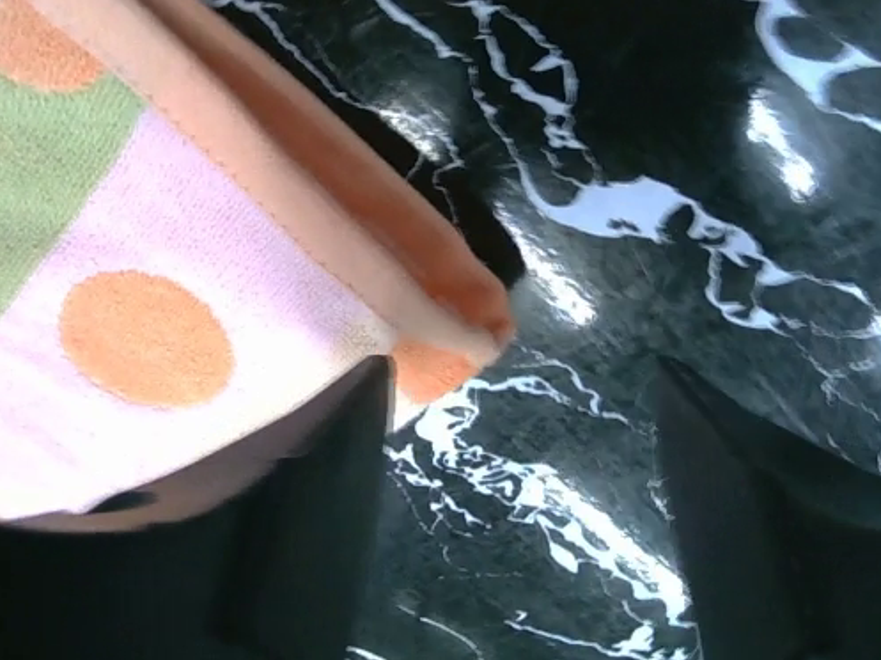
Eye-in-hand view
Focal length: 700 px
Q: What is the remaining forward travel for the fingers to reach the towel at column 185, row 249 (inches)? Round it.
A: 1 inch
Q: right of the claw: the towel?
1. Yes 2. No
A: 2
